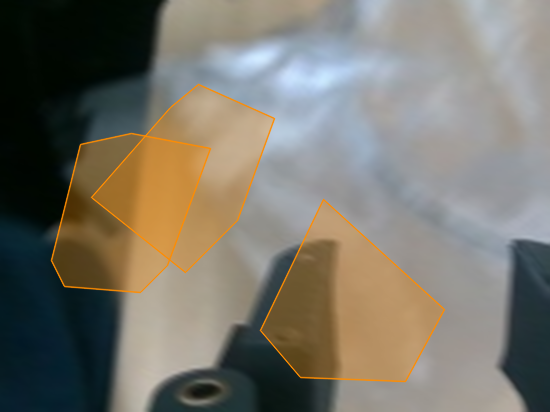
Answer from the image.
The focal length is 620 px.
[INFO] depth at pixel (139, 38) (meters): 1.54
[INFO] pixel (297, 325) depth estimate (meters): 0.08
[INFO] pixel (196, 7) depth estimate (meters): 0.56
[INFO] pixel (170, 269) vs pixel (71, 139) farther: pixel (71, 139)
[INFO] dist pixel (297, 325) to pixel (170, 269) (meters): 0.29
